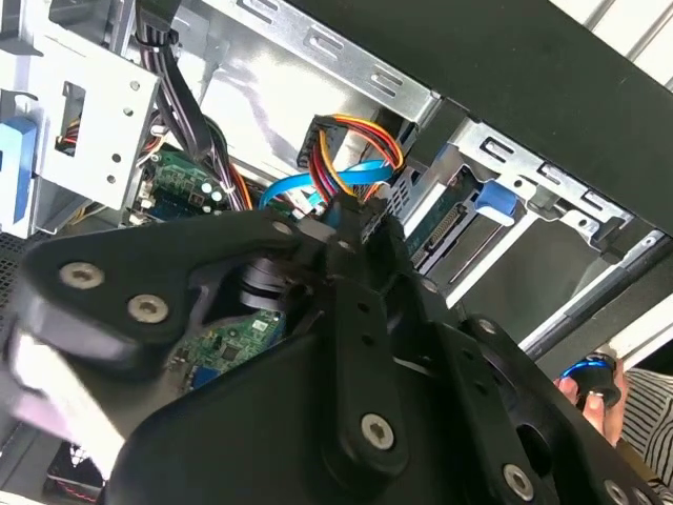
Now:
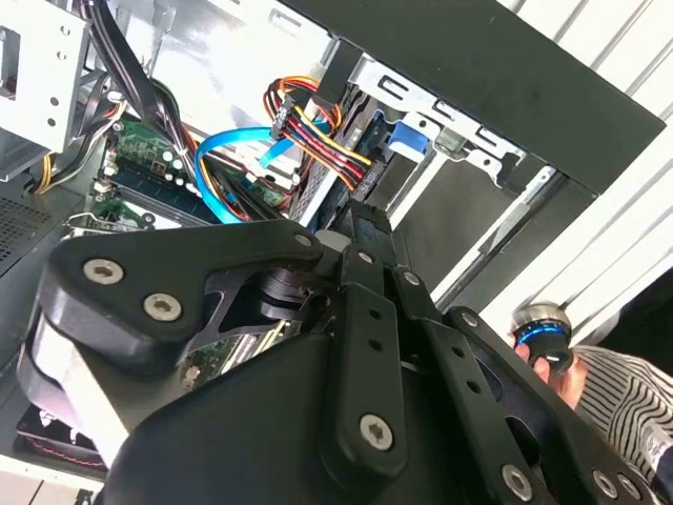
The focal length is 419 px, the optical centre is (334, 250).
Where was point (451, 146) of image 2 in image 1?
[541, 203]
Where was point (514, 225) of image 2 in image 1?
[609, 290]
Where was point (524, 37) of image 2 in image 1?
[655, 100]
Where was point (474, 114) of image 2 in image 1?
[584, 178]
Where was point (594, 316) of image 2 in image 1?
[640, 349]
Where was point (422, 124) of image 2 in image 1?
[517, 184]
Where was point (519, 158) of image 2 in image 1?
[625, 221]
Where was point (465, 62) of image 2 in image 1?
[584, 126]
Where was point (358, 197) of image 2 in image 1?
[432, 254]
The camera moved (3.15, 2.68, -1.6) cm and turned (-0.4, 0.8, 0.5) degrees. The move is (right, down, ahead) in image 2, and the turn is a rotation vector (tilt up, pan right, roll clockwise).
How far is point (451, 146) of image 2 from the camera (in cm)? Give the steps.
In image 1: (541, 203)
Lens distortion: small
Corrected for the turn = (541, 203) rotated by (0.4, -0.8, -0.5) degrees = (534, 199)
Parallax in x = 534 - 451 = 83 px
Pixels from centre = 534 - 334 = 200 px
Depth = (focal length · move right - pixels from centre · move ahead) / parallax = (419 · 3.15 - 200 · (-1.6)) / 83 = (1319.85 - (-320)) / 83 = 1639.85 / 83 = 19.8 cm
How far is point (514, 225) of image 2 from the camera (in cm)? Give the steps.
In image 1: (609, 290)
Lens distortion: small
Corrected for the turn = (609, 290) rotated by (0.4, -0.8, -0.5) degrees = (601, 284)
Parallax in x = 601 - 514 = 87 px
Pixels from centre = 601 - 334 = 267 px
Depth = (focal length · move right - pixels from centre · move ahead) / parallax = (419 · 3.15 - 267 · (-1.6)) / 87 = (1319.85 - (-427.2)) / 87 = 1747.05 / 87 = 20.1 cm
